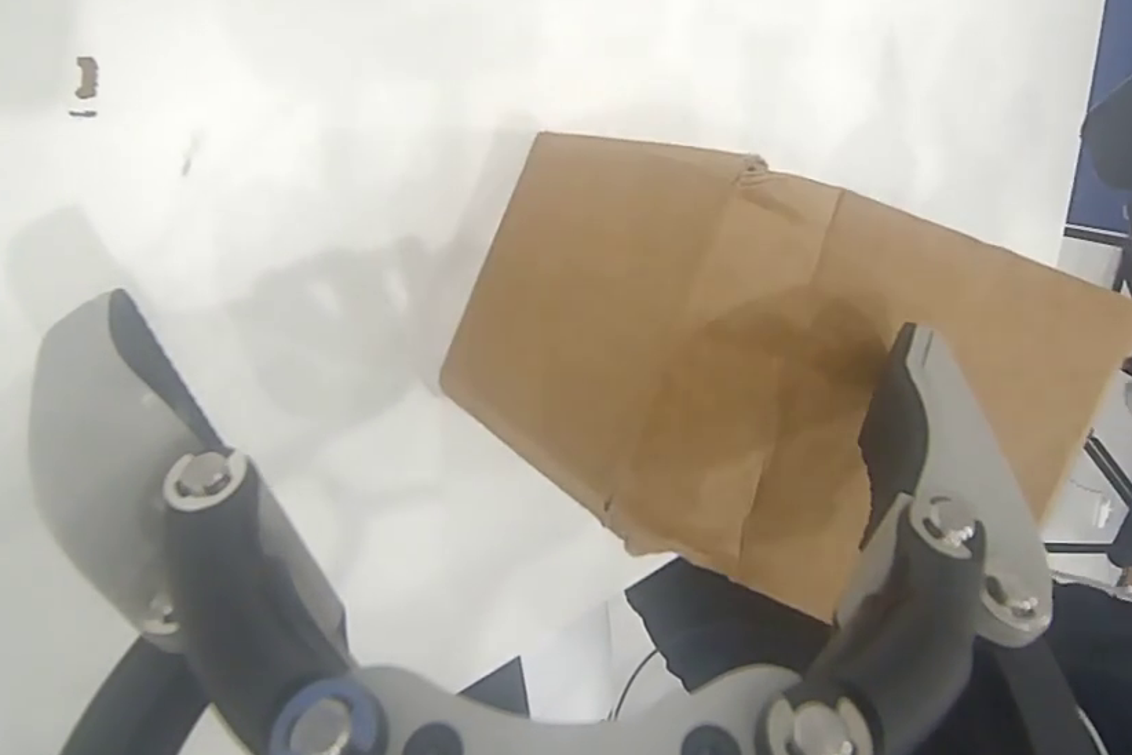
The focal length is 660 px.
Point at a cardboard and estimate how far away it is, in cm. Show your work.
Location: (680, 328)
Edge pixels: (711, 566), (851, 193)
Span in pixels = √((851 − 711)² + (566 − 193)²) = 398 px
Physical span ≈ 8.3 cm
Depth = focal length × physical span / span in pixels = 660 × 8.3 / 398 = 13.8 cm
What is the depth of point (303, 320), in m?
0.164
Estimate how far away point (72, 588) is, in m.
0.146
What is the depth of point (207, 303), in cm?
15.0
